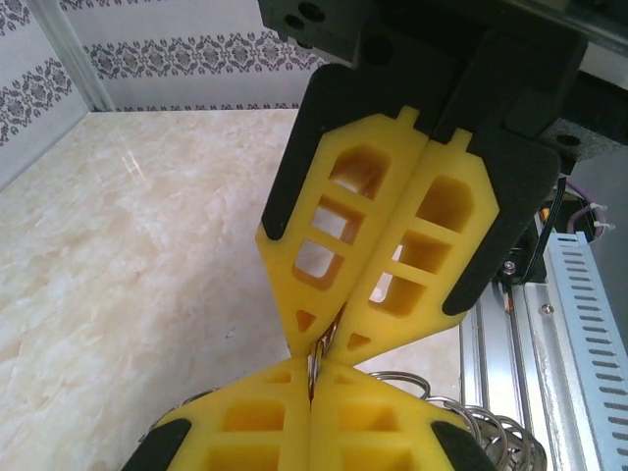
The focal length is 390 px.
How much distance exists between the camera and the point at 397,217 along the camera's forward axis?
0.268ft

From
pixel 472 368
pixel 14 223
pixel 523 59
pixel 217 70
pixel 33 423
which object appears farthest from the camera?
pixel 217 70

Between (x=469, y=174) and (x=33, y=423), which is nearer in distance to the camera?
(x=469, y=174)

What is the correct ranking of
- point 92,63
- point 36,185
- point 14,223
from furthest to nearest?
point 92,63, point 36,185, point 14,223

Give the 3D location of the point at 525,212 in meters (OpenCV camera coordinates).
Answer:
(0.045, -0.005, 0.079)

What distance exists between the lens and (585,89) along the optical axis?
0.298ft

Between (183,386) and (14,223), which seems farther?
(14,223)

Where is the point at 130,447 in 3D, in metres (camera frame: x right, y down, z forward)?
(-0.148, 0.176, 0.321)

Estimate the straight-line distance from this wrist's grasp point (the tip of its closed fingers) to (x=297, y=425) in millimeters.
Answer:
31

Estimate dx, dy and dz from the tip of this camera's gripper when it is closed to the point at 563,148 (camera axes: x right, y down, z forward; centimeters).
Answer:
(7.0, -5.9, 1.1)

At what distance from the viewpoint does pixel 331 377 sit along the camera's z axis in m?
0.08

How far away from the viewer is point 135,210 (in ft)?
1.77

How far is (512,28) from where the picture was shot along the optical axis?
0.229ft

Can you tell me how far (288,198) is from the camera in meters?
0.08

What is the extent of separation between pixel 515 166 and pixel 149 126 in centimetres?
74.4

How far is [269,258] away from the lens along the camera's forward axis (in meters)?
0.09

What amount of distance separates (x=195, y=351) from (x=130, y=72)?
66.0 centimetres

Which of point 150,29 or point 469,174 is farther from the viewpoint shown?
point 150,29

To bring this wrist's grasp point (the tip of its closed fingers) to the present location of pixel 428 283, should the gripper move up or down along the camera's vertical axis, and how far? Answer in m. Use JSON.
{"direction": "up", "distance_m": 0.024}

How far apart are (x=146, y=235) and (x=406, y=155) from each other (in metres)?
0.48

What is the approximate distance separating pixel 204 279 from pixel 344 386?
0.38 metres

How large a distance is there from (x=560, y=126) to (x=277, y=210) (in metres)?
0.07

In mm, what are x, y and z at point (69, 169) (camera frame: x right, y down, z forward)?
(-402, -117, 645)

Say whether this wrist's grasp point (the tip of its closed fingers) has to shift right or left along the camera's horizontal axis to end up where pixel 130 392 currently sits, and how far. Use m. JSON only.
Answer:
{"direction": "left", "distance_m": 0.166}

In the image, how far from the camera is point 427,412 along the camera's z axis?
67 mm

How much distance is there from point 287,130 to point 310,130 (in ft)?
1.89

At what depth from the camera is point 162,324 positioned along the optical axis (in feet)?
1.32
